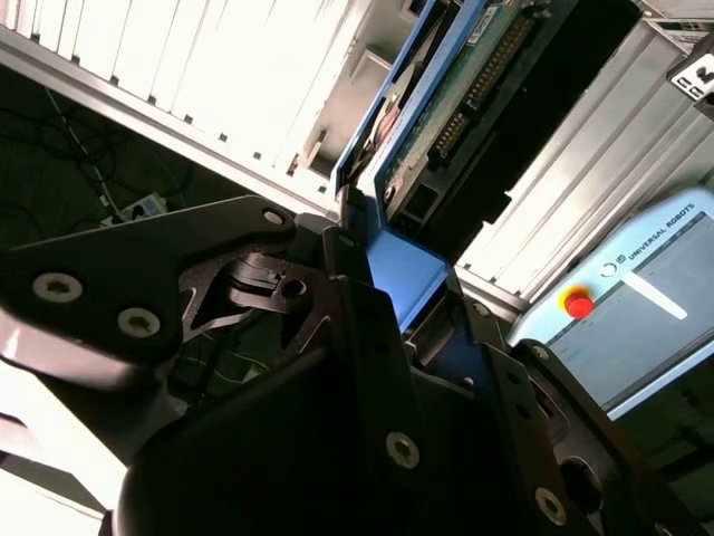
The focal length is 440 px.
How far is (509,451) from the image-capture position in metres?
0.078

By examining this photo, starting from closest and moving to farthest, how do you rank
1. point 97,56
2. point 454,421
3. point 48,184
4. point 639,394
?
point 454,421 < point 97,56 < point 639,394 < point 48,184

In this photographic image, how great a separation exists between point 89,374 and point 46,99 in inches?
60.23

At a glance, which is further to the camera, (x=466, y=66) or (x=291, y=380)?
(x=466, y=66)

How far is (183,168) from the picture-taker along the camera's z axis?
133.7 cm

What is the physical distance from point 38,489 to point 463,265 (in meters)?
0.454

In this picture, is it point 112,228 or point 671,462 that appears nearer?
point 112,228

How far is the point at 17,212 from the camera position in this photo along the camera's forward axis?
55.43 inches

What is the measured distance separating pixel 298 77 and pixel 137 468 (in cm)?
43.5

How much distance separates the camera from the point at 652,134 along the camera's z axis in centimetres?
45.4

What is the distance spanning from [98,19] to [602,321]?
63.1cm

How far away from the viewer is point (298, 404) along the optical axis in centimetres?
7.3

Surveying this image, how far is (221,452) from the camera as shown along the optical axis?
0.198 feet

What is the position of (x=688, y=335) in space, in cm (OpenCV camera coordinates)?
(41.0, 8.6, 53.6)

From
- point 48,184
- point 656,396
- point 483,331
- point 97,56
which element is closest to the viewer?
point 483,331

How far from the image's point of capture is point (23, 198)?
138.5 centimetres

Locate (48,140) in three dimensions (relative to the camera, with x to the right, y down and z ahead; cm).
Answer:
(-91.3, -37.3, 129.8)

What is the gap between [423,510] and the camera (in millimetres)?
65

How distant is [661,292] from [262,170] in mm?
480

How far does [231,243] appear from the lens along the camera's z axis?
0.094 meters

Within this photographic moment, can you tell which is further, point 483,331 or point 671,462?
point 671,462

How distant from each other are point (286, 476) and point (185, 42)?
462 millimetres

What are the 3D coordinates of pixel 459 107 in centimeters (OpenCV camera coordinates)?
(2.9, -4.5, 12.5)
